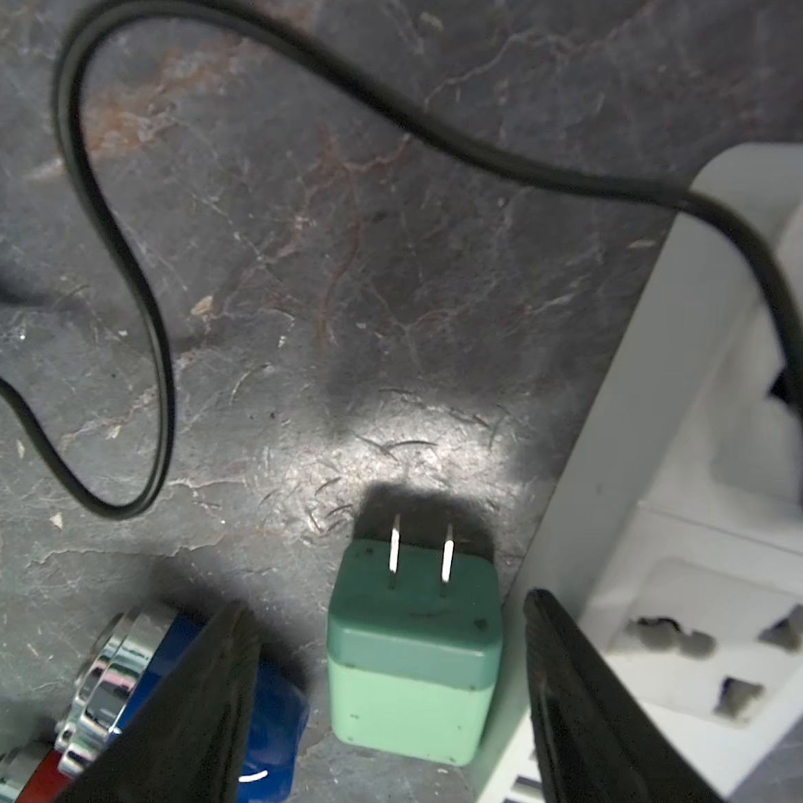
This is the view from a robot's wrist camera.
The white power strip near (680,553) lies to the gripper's right.
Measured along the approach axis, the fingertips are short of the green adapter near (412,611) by 1.3 cm.
